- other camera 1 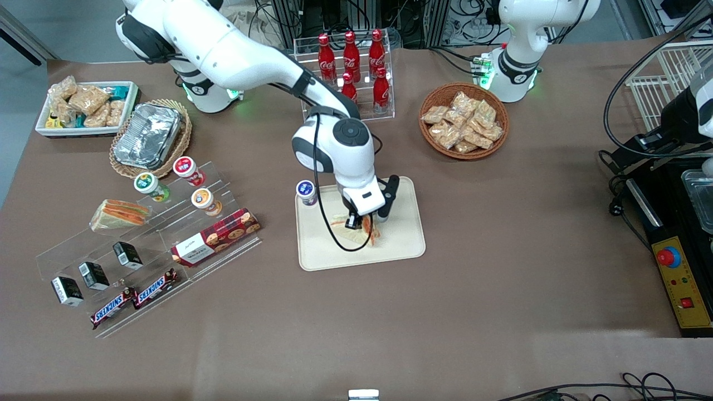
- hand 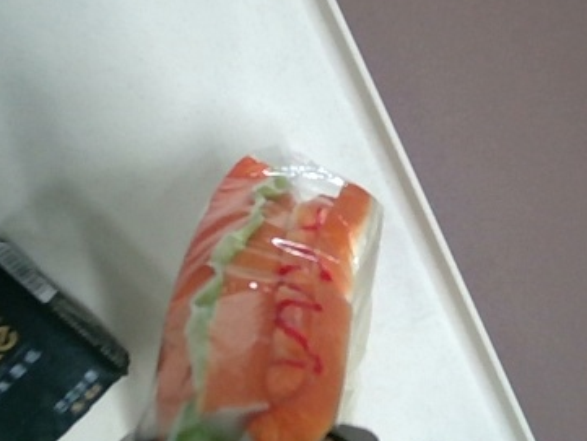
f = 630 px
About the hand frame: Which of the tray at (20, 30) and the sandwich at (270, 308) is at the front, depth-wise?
sandwich
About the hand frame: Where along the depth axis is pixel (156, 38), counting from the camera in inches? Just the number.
9.8
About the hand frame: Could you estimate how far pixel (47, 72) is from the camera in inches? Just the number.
9.6
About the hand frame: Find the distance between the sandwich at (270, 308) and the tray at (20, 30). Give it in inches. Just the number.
7.1
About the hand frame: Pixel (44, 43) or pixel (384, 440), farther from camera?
pixel (384, 440)
